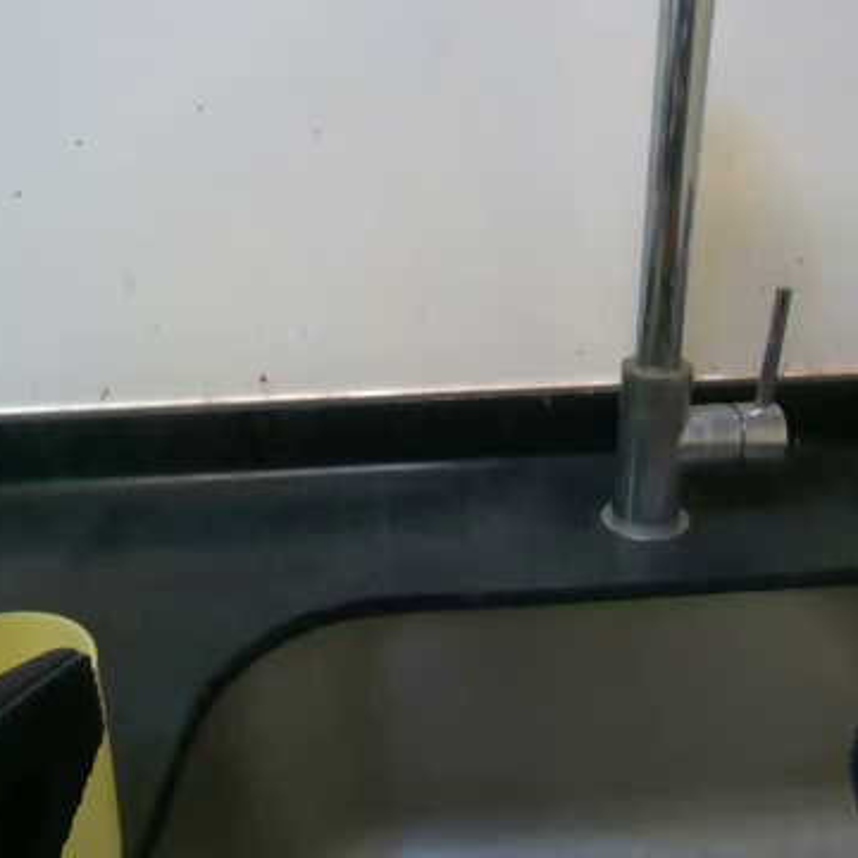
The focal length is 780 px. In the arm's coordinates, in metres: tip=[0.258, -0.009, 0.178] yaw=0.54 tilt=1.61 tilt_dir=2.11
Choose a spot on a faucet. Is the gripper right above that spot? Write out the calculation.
Faucet: pixel (673, 432)
Spot straight below the gripper: below the image
Gap right in the image ≈ 0.086 m
Gap up in the image ≈ 0.290 m
Image right, in the arm's axes = (cos(yaw), sin(yaw)) = (cos(0.54), sin(0.54)) = (0.858, 0.514)
Image up, in the arm's axes = (-sin(yaw), cos(yaw)) = (-0.514, 0.858)
Move = gap right × image right + gap up × image up = 0.086 × (0.858, 0.514) + 0.290 × (-0.514, 0.858) = (-0.075, 0.293) m
New position = tip + move = (0.258, -0.009) + (-0.075, 0.293) = (0.183, 0.284) m
Distance to move = √((-0.075)² + 0.293²) = 0.302 m
Lined up (within 0.02 m)? 0.302 ≥ 0.02, so no
